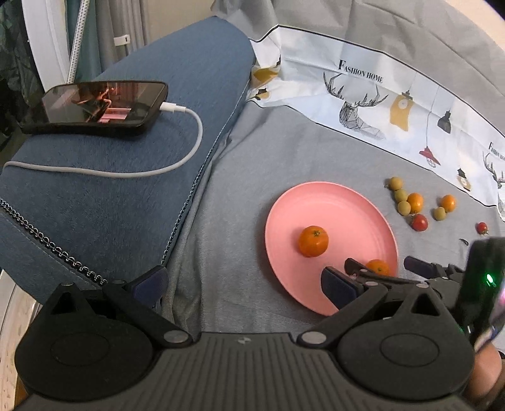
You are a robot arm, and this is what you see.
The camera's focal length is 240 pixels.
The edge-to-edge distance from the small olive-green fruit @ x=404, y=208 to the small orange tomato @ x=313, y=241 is 7.6 inches.
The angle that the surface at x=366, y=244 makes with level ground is 10 deg.
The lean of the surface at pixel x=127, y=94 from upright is 85 deg.
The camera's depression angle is 55 deg.
